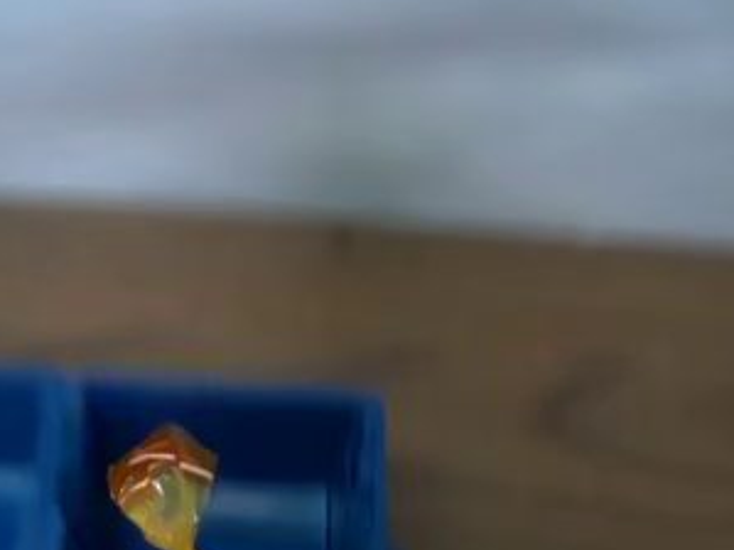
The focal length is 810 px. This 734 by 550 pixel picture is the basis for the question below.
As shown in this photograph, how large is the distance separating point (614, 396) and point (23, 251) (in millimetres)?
269

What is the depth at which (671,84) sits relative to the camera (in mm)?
304

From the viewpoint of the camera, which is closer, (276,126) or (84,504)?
(84,504)

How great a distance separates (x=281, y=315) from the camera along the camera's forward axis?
356mm

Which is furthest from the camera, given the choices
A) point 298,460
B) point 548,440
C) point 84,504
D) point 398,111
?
point 548,440

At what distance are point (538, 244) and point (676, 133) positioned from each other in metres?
0.088

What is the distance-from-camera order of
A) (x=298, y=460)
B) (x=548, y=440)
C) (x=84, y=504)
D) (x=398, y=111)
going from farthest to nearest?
1. (x=548, y=440)
2. (x=398, y=111)
3. (x=298, y=460)
4. (x=84, y=504)

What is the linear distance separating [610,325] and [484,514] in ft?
0.358

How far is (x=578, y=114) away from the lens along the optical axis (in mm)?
313

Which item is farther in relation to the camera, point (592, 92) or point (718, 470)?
point (718, 470)

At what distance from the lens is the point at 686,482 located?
0.344 meters

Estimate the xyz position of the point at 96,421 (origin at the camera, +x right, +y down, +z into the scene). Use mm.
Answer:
(-87, 47, 247)

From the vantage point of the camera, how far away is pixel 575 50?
28.9 cm

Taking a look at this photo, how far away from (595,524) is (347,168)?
171mm

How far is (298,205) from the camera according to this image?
36.2 centimetres

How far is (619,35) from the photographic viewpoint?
28.4 centimetres

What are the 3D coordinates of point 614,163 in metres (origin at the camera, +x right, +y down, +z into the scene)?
(0.093, -0.042, 0.338)

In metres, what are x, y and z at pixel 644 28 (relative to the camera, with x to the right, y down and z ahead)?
(0.086, -0.077, 0.283)

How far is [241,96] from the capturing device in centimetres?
29.9

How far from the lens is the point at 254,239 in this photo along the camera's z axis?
0.376 meters

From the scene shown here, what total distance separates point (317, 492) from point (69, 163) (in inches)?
6.65

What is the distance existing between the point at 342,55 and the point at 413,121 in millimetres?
42
